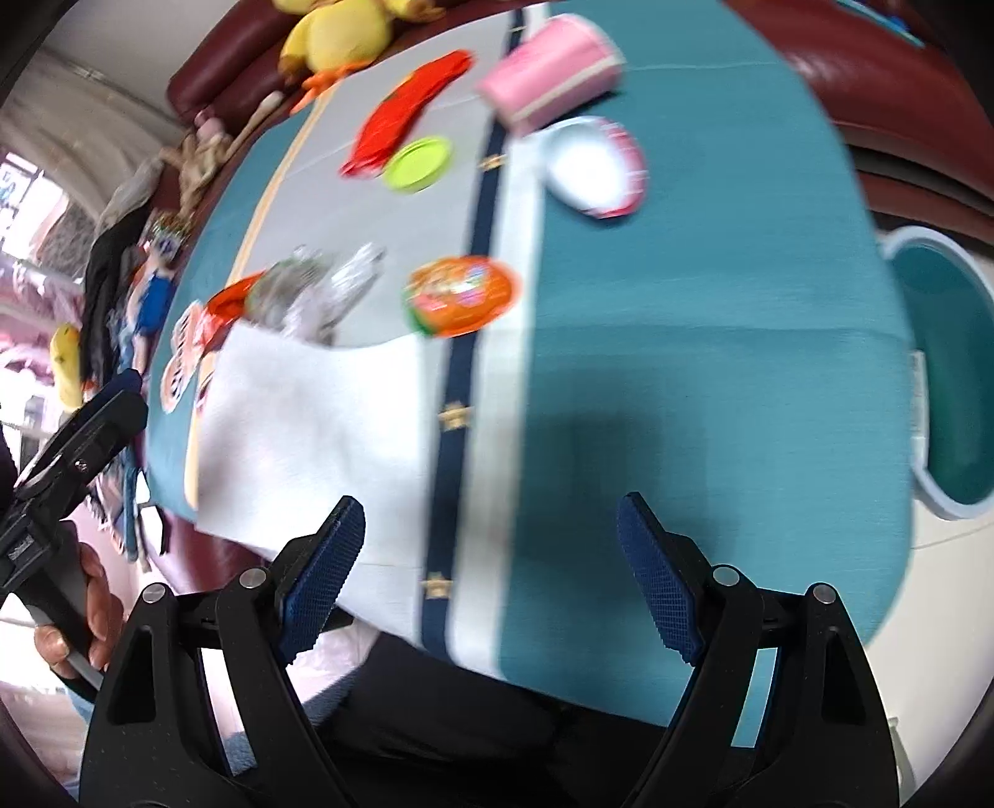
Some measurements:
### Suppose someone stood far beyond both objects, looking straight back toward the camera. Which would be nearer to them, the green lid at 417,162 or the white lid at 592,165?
The green lid

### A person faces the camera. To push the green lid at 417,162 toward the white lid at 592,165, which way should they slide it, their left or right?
Left

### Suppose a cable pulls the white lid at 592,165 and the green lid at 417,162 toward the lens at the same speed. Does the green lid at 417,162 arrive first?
No

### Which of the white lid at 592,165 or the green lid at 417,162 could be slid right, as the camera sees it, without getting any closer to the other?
The white lid

